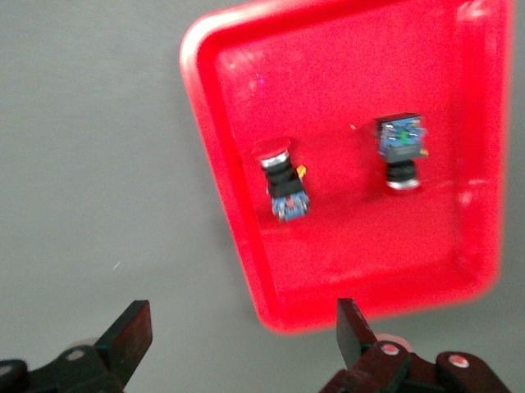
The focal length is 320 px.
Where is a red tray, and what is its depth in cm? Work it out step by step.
Pixel: (305, 71)
Opposite edges: (211, 166), (504, 166)
Apparent size = 504 - 211 = 293 px
Real size ≈ 27.0 cm
Distance = focal length * real size / apparent size = 320 * 27.0 / 293 = 29.5 cm
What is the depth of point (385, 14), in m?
0.26
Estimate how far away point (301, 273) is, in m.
0.36
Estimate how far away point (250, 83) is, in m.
0.28
